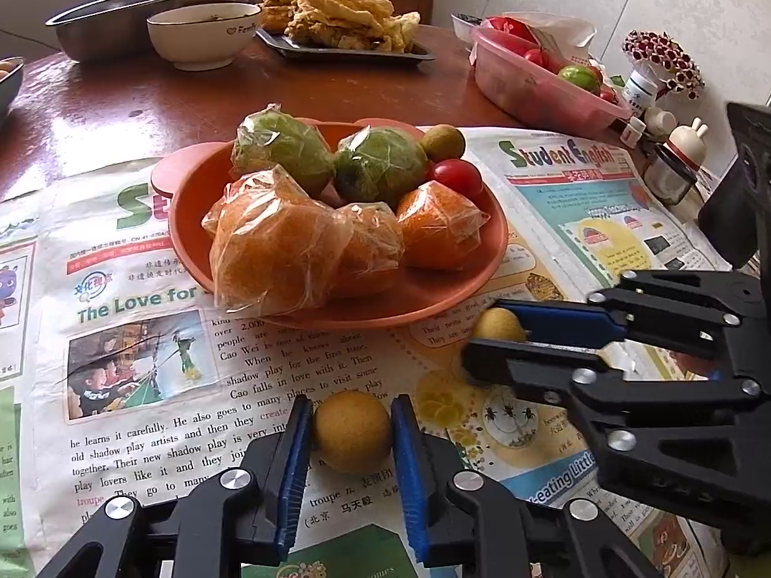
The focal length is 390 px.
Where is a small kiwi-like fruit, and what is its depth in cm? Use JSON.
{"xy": [351, 423], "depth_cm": 10.9}
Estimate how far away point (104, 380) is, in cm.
12.1
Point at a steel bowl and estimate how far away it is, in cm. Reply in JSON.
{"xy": [102, 41], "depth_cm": 26.8}
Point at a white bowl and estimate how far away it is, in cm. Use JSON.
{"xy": [206, 35], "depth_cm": 25.2}
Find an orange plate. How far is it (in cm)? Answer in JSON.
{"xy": [195, 173], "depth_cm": 15.6}
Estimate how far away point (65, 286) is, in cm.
13.9
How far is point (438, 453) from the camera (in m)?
0.094
